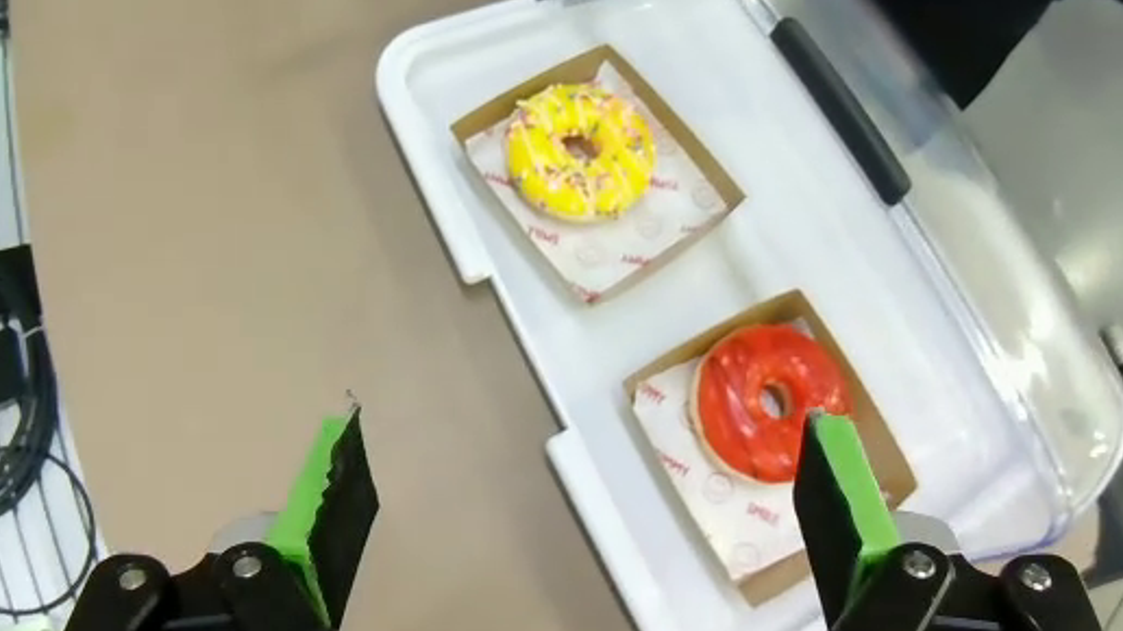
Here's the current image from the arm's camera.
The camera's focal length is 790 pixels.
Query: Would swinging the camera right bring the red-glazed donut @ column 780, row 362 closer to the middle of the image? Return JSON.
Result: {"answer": "yes"}
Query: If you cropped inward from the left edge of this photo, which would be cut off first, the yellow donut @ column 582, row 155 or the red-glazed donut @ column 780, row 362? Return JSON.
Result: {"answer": "the yellow donut"}
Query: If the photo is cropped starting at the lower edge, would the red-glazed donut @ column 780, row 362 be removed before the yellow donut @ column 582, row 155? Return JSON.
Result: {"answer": "yes"}
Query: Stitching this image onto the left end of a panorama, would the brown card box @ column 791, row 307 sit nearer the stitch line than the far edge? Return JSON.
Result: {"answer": "yes"}
